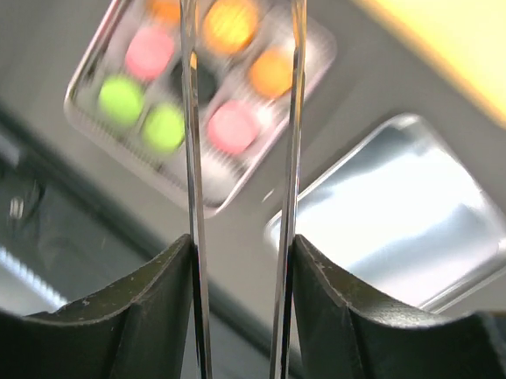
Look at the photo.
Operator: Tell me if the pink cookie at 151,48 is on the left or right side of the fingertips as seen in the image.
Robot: left
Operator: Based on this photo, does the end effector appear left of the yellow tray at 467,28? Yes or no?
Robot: yes
